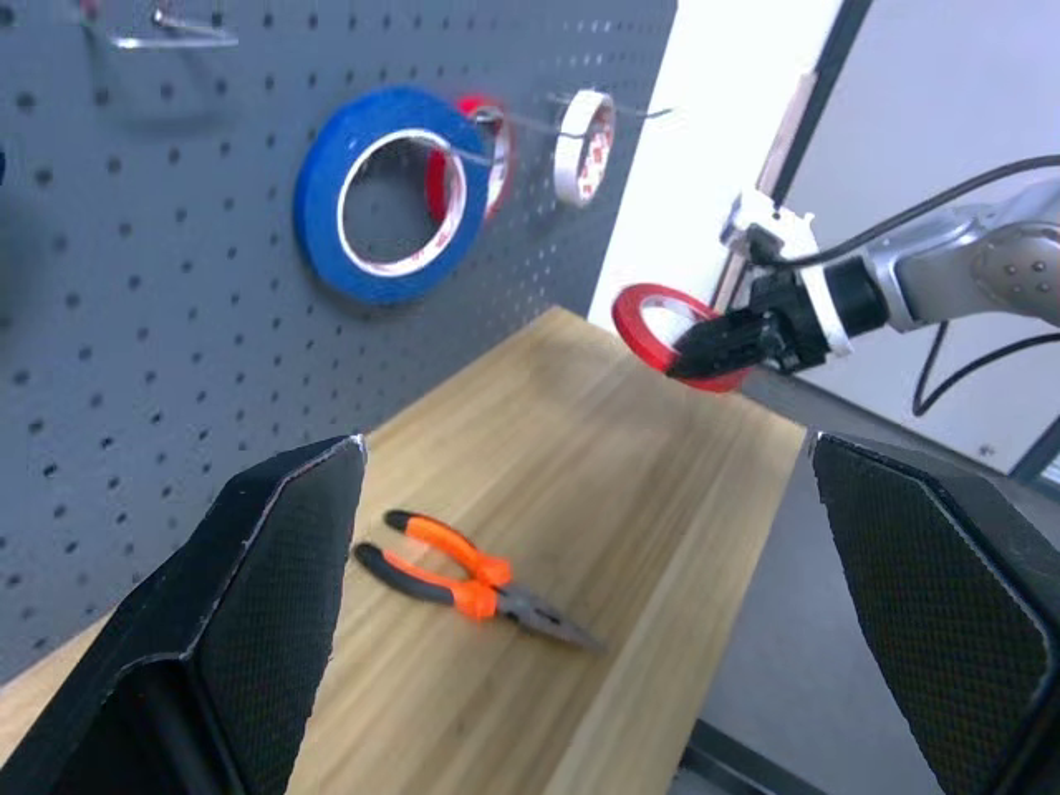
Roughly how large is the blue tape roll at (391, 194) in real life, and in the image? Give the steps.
Physical size ≈ 11.4 cm
Opposite edges: (343, 292), (439, 99)
Size in the image = √((439 - 343)² + (292 - 99)²) = 216 px
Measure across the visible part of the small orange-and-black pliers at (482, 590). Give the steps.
Physical size ≈ 3.8 cm
Opposite edges: (470, 615), (498, 559)
Size in the image = √((498 - 470)² + (615 - 559)²) = 63 px
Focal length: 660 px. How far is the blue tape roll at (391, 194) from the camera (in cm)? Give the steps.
Distance = focal length × physical size / size in the image = 660 × 11.4 / 216 = 34.8 cm
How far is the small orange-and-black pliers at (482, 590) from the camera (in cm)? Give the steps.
Distance = focal length × physical size / size in the image = 660 × 3.8 / 63 = 39.8 cm
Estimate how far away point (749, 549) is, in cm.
48.5
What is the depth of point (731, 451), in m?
0.579
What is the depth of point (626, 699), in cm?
36.8
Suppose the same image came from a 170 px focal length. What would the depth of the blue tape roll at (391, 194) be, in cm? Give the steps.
Distance = focal length × physical size / size in the image = 170 × 11.4 / 216 = 9.0 cm
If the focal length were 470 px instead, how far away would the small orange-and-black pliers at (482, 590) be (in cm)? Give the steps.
Distance = focal length × physical size / size in the image = 470 × 3.8 / 63 = 28.3 cm
